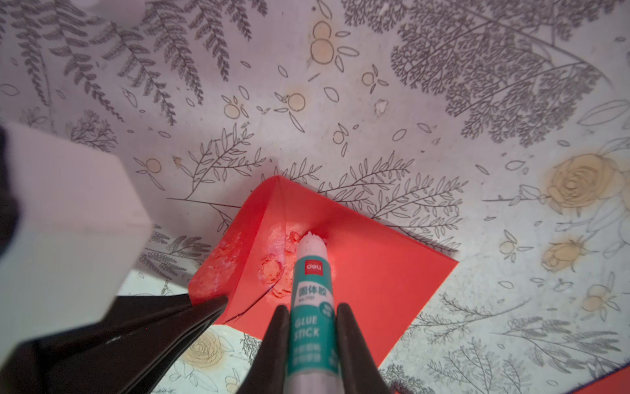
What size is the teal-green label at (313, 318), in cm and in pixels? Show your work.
True span ≈ 4.3 cm
Edge pixels: (313, 255), (313, 369)
Apparent span = 369 − 255 = 114 px
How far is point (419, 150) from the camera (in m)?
0.11
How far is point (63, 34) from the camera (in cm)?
10.0
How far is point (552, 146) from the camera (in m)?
0.11
